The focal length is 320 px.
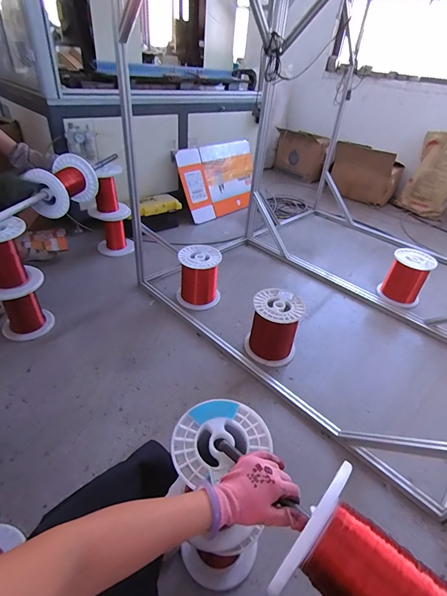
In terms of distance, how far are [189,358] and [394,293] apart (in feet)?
3.67

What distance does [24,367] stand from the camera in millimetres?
1165

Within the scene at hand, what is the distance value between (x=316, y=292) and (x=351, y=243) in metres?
0.69

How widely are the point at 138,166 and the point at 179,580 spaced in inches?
74.96

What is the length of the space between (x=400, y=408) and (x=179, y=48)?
7.763 ft

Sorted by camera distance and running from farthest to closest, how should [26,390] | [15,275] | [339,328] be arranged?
[339,328], [15,275], [26,390]

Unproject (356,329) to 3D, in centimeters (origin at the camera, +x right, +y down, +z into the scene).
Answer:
(61.7, 14.6, 149.6)

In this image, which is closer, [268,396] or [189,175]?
[268,396]

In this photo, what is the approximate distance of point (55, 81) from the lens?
150.3 cm

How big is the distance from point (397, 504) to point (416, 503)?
0.180 feet

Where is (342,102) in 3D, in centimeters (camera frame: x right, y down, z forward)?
(76.3, -124.8, 205.6)

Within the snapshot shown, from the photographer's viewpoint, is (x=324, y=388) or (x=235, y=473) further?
(x=324, y=388)

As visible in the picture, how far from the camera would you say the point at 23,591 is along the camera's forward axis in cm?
27.7

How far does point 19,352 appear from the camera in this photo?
1239 millimetres

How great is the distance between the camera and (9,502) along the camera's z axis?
84.7 centimetres

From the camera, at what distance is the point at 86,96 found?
63.02 inches

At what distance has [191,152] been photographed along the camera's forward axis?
213.0 cm

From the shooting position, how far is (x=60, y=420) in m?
1.01

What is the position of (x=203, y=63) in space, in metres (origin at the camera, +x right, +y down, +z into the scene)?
(-0.137, -1.576, 2.160)

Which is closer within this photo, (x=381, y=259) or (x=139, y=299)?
(x=139, y=299)

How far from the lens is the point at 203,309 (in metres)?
1.51

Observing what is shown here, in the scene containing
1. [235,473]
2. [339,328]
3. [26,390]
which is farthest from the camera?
[339,328]

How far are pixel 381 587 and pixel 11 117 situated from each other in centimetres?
262.6
